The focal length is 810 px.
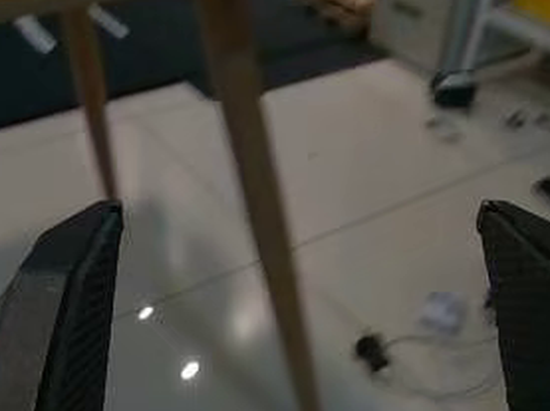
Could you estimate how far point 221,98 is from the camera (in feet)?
2.515

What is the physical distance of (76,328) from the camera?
0.276 ft

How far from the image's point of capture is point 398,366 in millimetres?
1136

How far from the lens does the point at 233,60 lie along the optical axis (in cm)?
73.9

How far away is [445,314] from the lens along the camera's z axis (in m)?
1.222

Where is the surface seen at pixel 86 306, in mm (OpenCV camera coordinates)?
(-20, 11, 88)

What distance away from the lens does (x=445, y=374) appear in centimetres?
113.2

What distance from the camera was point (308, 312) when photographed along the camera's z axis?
1211 mm

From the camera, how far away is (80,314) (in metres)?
0.086

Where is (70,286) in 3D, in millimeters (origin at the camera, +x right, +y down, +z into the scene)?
(-22, 9, 88)

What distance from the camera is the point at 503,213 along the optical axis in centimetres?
12.1

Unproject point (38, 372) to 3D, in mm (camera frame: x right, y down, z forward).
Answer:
(-22, 16, 77)
